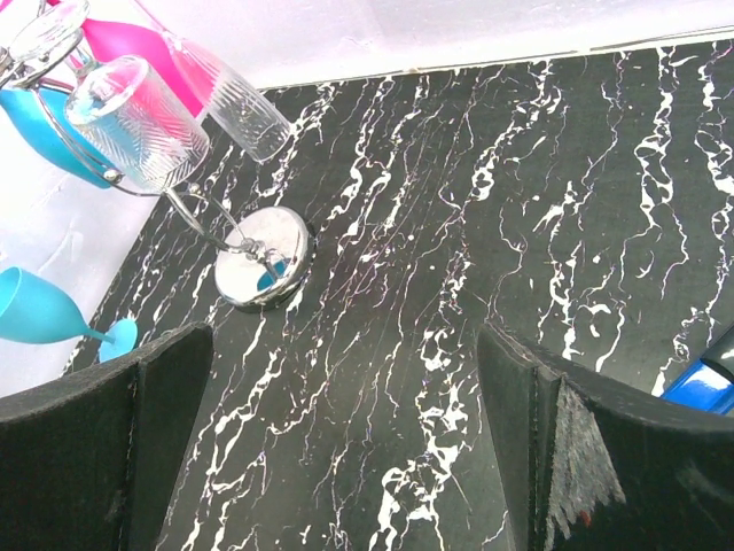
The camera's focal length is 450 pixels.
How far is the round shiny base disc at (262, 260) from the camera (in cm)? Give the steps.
Physical size ≈ 13.7 cm
Edges: (240, 306), (289, 209)
Size in pixels = sqrt((289 - 240)^2 + (306 - 209)^2) = 109 px
Distance = focal length * physical size / size in pixels = 450 * 13.7 / 109 = 56.6 cm
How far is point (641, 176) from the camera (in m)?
0.416
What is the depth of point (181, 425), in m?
0.122
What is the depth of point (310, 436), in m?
0.451
